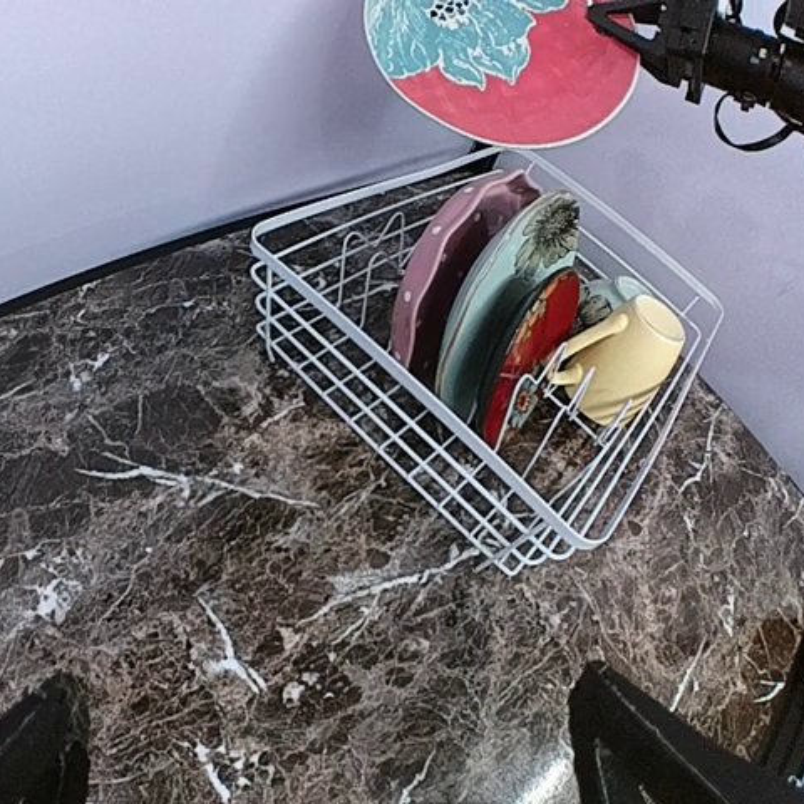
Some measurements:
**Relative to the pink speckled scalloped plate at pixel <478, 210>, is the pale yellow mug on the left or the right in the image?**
Right.

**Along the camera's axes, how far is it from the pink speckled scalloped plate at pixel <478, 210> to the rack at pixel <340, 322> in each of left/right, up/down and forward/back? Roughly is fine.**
Left by 9 cm, down by 8 cm and forward by 0 cm.

